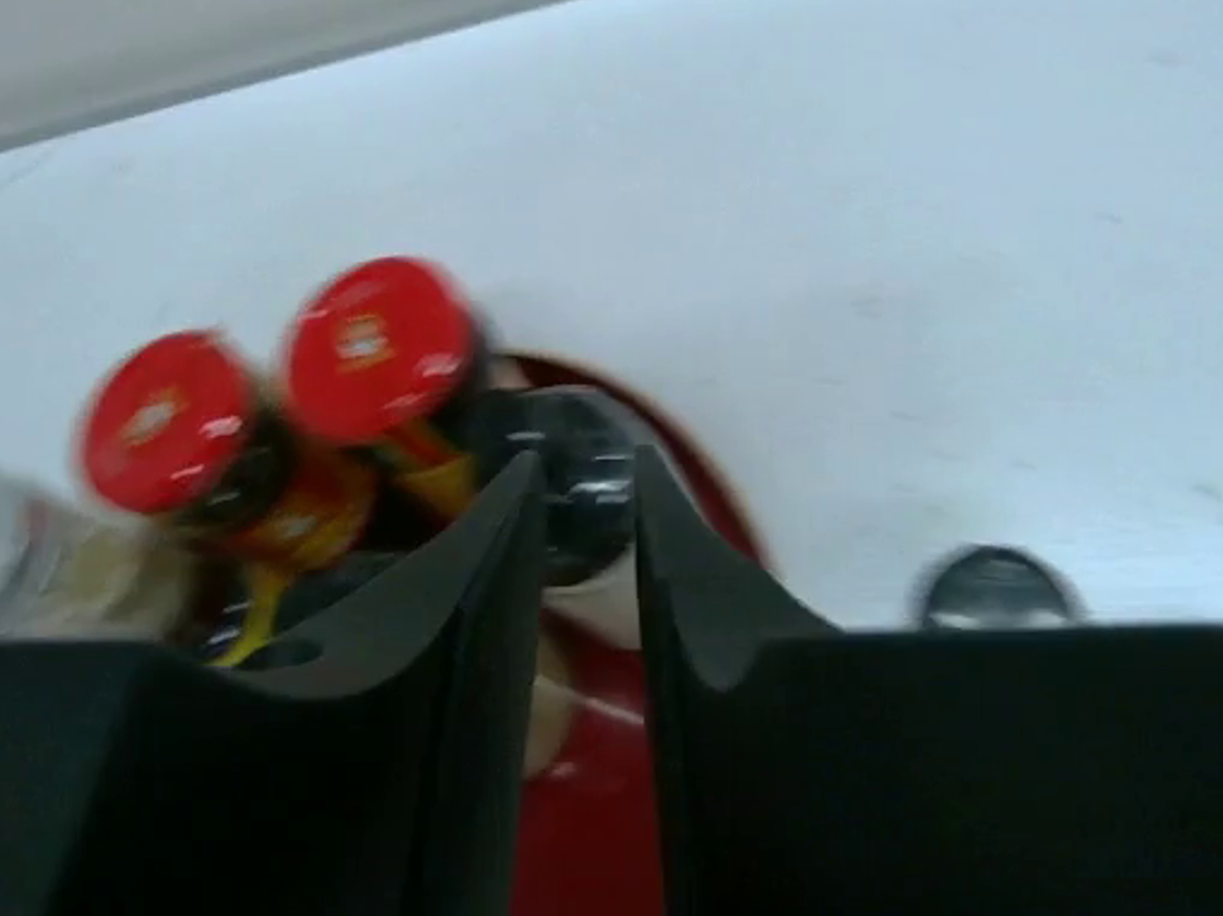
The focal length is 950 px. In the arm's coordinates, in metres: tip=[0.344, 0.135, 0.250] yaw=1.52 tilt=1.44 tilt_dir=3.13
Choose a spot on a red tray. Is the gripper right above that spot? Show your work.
Red tray: pixel (585, 861)
Going straight down, the gripper lands at: (813, 727)
Offset right in the picture ≈ -0.086 m
Offset up in the picture ≈ -0.040 m
Picture right, in the arm's axes = (cos(yaw), sin(yaw)) = (cos(1.52), sin(1.52)) = (0.051, 0.999)
Picture up, in the arm's axes = (-sin(yaw), cos(yaw)) = (-0.999, 0.051)
Move = offset right × picture right + offset up × picture up = -0.086 × (0.051, 0.999) + (-0.040) × (-0.999, 0.051) = (0.036, -0.088) m
New position = tip + move = (0.344, 0.135) + (0.036, -0.088) = (0.380, 0.047) m
Length of the move = √(0.036² + (-0.088)²) = 0.095 m
Lined up (within 0.02 m)? 0.095 ≥ 0.02, so no
